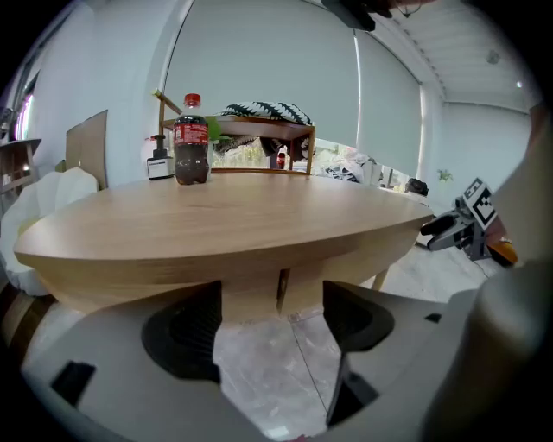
Operator: Farther one, the cola bottle at column 191, row 140 or the point at column 385, row 128?
Robot: It would be the point at column 385, row 128.
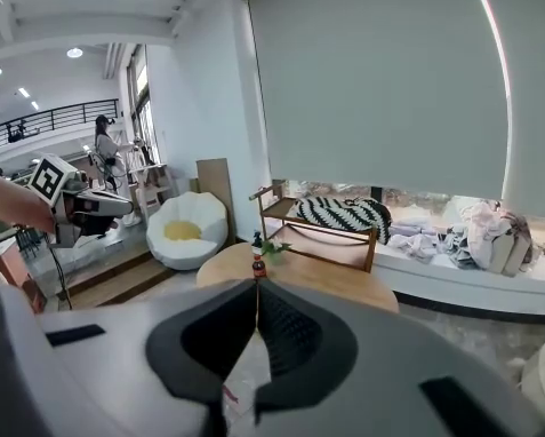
Operator: Farther one, the point at column 233, row 209 or the point at column 257, row 113?
Robot: It would be the point at column 233, row 209.
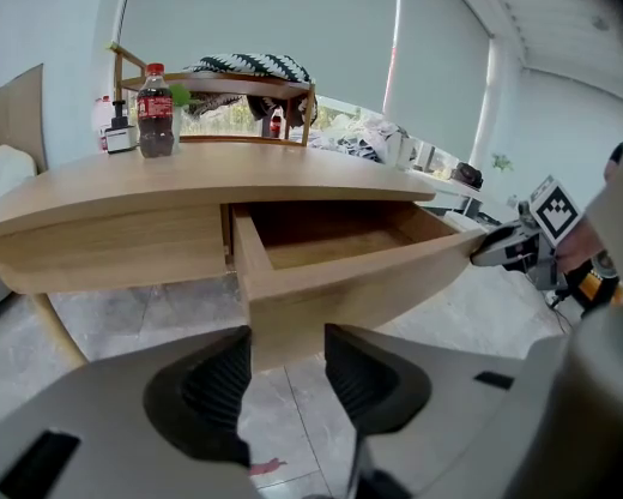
Operator: Farther one, the cola bottle at column 156, row 112 or the chair at column 254, row 84?
Robot: It would be the chair.
